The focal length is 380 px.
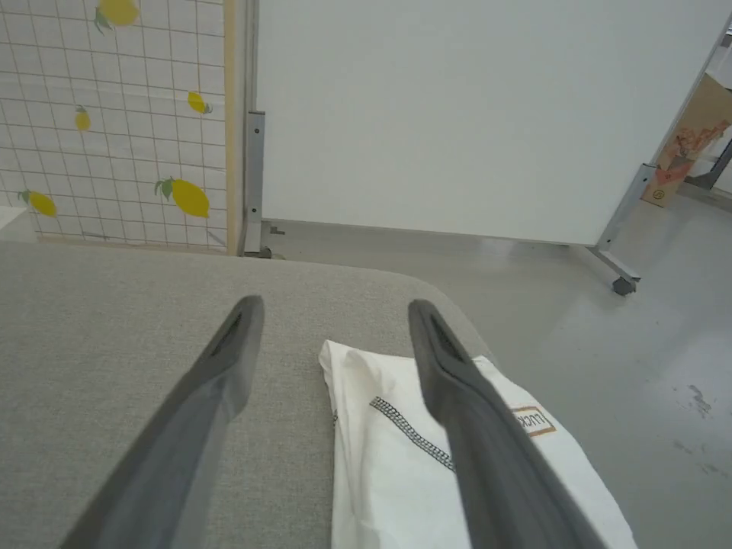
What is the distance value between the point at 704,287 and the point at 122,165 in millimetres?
1855

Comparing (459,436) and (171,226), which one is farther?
(171,226)

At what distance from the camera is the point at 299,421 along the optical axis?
0.249m

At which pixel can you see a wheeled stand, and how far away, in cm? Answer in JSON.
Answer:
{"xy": [626, 212], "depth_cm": 128.0}

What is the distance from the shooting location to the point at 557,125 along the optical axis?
3.567ft

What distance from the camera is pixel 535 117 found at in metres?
1.064

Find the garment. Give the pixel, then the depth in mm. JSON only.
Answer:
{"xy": [392, 473], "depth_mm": 204}

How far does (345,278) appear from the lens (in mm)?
416

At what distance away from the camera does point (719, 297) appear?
4.470 feet

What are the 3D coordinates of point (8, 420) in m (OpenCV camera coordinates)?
(-0.213, 0.088, 0.195)

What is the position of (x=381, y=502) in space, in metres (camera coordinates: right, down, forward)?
(0.008, 0.114, 0.189)

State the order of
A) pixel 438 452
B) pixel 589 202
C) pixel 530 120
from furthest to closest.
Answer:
pixel 589 202 → pixel 530 120 → pixel 438 452

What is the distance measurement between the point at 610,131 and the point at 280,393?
1242 millimetres

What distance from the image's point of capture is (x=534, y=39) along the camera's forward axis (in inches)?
37.33

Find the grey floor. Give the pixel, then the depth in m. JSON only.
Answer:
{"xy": [711, 366], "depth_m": 1.034}

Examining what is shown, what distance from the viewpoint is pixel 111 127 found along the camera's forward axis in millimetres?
715

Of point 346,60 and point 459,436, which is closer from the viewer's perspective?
point 459,436

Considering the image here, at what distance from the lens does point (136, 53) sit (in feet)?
2.144

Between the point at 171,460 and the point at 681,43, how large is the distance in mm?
1424

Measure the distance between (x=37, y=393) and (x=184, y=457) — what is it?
24.1 centimetres
